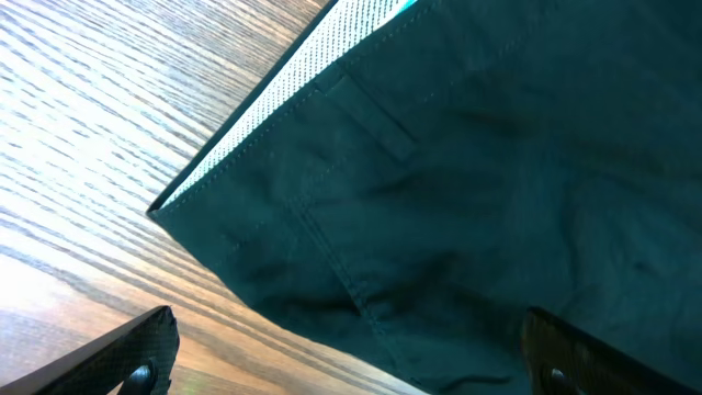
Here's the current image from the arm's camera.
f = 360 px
[request] Right or left: which way to slide the gripper toward the black fabric at pixel [462, 188]? Tell me briefly.
[reply] Right, judging by the image.
[request] If the end effector travels 0.16 metres straight along where it's pointed, does it stop short of the black fabric at pixel [462, 188]? Yes or no?
[reply] No
